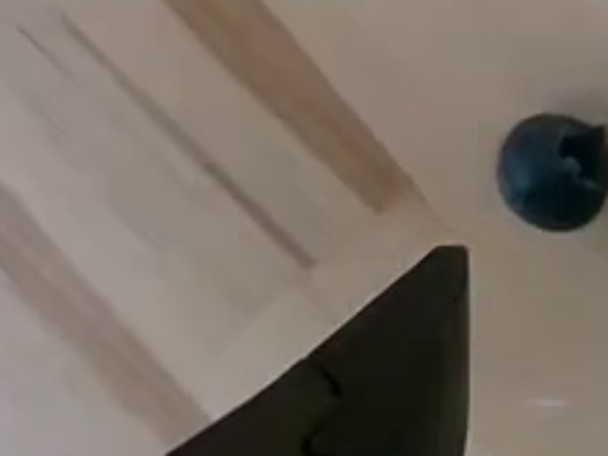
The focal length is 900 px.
the tiny dark berry near (554, 172) range from camera:
11 cm
point (355, 255) ↔ the tiny dark berry near (554, 172) distance:
3 cm
estimated depth of point (131, 203):
13 cm
direct distance point (418, 29)–point (573, 64):
2 cm
